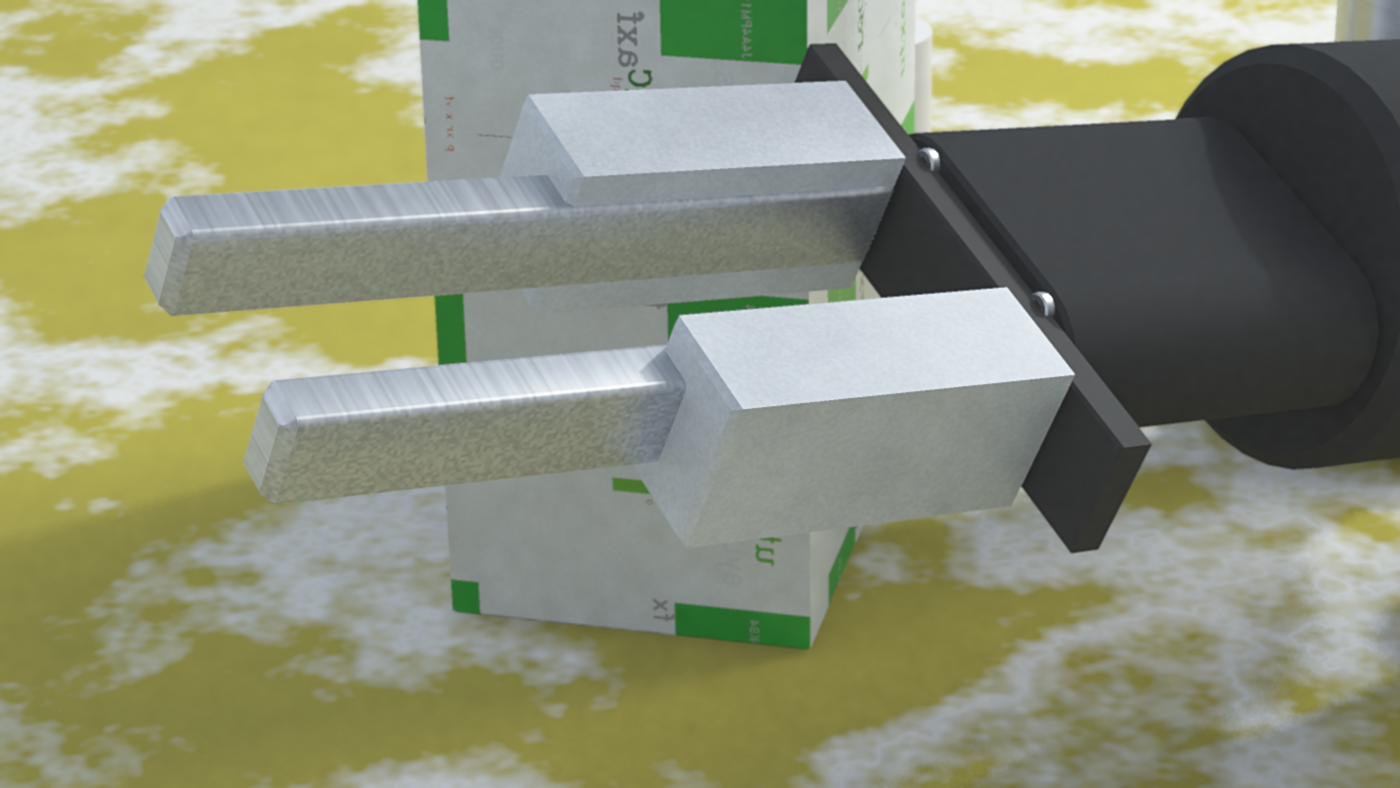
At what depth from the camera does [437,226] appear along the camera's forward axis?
1.504ft

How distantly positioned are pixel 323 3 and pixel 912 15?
0.320 metres

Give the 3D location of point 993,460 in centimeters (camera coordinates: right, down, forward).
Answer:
(4.2, 0.9, 47.1)

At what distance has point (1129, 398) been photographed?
48.6cm

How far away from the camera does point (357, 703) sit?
1.901 feet

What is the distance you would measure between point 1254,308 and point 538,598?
16.2 centimetres

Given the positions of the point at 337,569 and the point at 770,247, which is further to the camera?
the point at 337,569

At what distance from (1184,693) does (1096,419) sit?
12.7 centimetres

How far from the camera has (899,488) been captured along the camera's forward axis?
465mm

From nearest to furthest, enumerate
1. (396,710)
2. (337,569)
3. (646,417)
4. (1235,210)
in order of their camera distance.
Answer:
(646,417), (1235,210), (396,710), (337,569)

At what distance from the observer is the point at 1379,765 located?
555 millimetres

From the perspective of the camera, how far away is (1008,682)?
0.582 metres

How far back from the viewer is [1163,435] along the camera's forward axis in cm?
66.8

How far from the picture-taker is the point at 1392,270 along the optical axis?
50.6cm

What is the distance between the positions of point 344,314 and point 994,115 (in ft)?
0.628

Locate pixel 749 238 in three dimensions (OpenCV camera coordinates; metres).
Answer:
(0.007, -0.023, 0.490)

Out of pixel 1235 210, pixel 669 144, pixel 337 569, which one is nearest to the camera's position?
pixel 669 144

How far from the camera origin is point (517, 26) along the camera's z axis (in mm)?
554

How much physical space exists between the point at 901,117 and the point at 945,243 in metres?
0.148

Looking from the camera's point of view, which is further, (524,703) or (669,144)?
(524,703)

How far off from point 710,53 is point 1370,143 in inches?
4.34

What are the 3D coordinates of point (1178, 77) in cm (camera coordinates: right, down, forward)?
(12.4, -8.2, 85.5)

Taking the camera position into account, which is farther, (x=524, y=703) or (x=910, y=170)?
(x=524, y=703)
